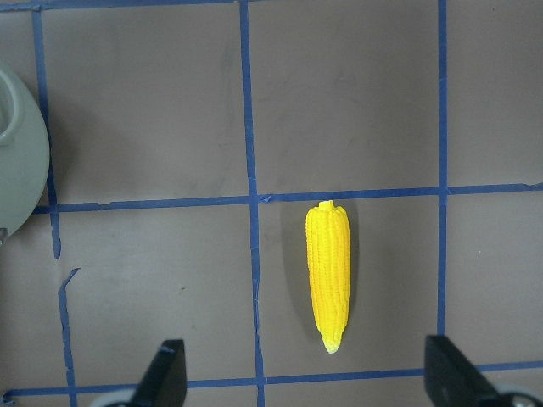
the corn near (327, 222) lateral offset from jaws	right: 2 in
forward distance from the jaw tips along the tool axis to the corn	11 in
